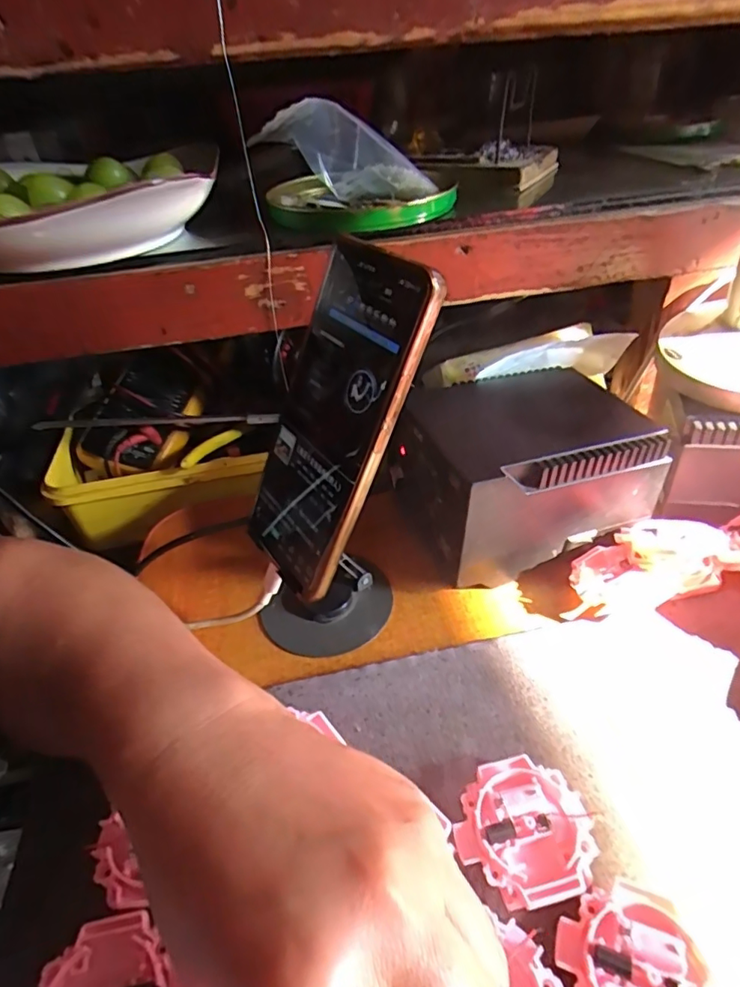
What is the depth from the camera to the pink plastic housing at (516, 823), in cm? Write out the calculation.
Edge pixels: (525, 754), (525, 911)
Actual span across the view ≈ 6.6 cm
Apparent span = 911 − 754 = 157 px
Focal length ≈ 540 px
Distance = focal length × actual span / apparent span = 540 × 6.6 / 157 = 22.7 cm
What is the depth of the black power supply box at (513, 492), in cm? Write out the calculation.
Edge pixels: (388, 468), (670, 468)
Actual span across the view ≈ 19.0 cm
Apparent span = 670 − 388 = 282 px
Distance = focal length × actual span / apparent span = 540 × 19.0 / 282 = 36.4 cm
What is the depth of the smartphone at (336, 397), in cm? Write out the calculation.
Edge pixels: (399, 256), (283, 580)
Actual span across the view ≈ 16.7 cm
Apparent span = √((399 − 283)² + (580 − 256)²) = 344 px
Distance = focal length × actual span / apparent span = 540 × 16.7 / 344 = 26.2 cm
